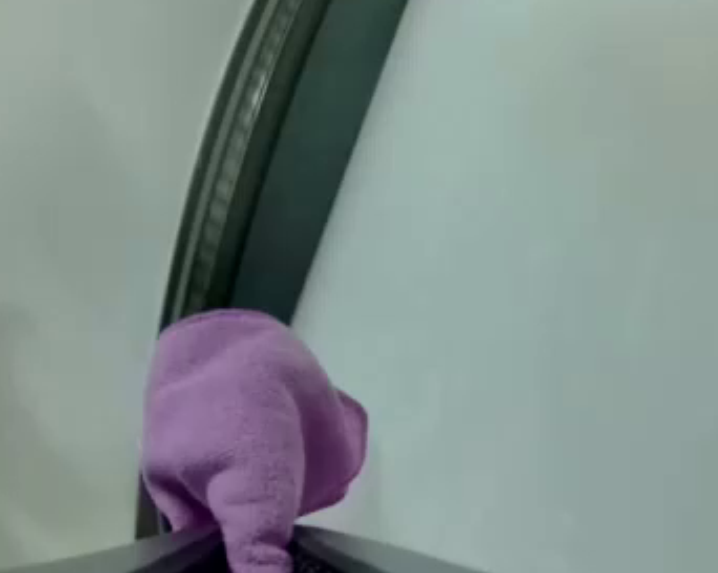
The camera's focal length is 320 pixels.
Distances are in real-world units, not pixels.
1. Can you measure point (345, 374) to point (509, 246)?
About 117 millimetres.
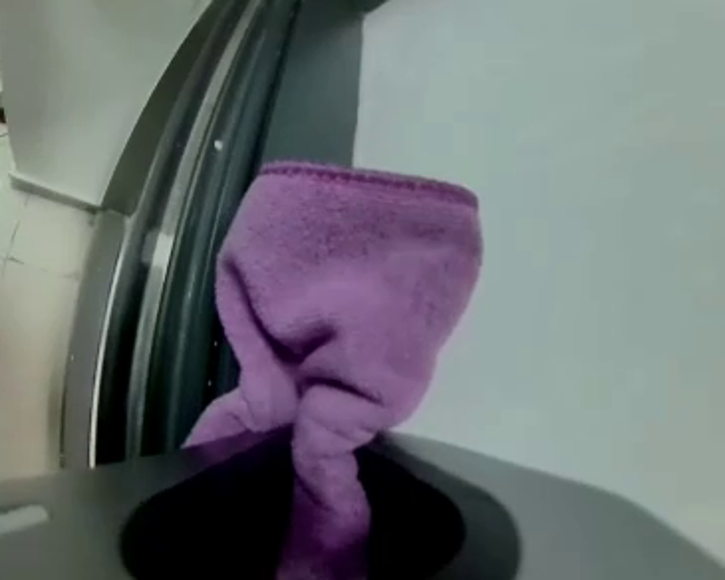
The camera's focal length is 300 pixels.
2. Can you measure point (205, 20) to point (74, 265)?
About 870 millimetres.
